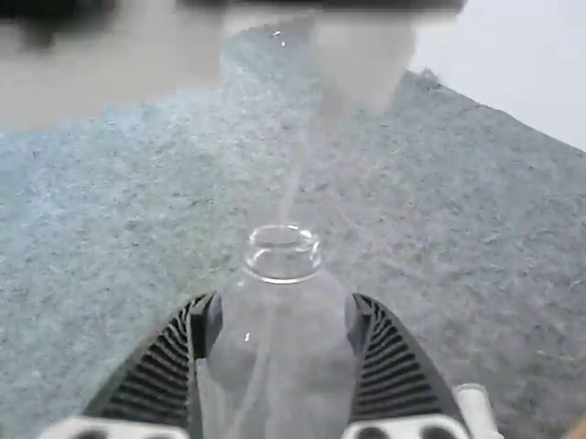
Question: what is distance of pixel (240,140) to the camera
Reply in plain English.
Answer: The camera is 14.2 in from pixel (240,140).

Question: How far is pixel (252,133) from pixel (135,248)? Reply in plain English.
Answer: roughly 5.8 in

Question: Estimate, in the real 3D scene, the distance from pixel (240,140) to pixel (539,144). Reply in plain English.
Answer: roughly 10.4 in

Question: Say the depth of pixel (252,133). Reply in plain English.
Answer: It's roughly 14.5 in from the lens.

Question: Distance from camera: which is greater, pixel (539,144) or pixel (135,248)? Reply in plain English.
Answer: Pixel (539,144) sits farther back.

Question: Is pixel (37,187) nearer the camera than pixel (417,82) is? Write 1 for yes and 0 for no.
Answer: 1

Question: Estimate how far from the lens pixel (127,398) is. Reply in plain English.
Answer: Pixel (127,398) sits about 3.2 in away.

Question: I need the actual distance from pixel (127,398) to pixel (417,82), not the on-screen one. Reply in plain English.
Answer: Best guess: 16.9 in.

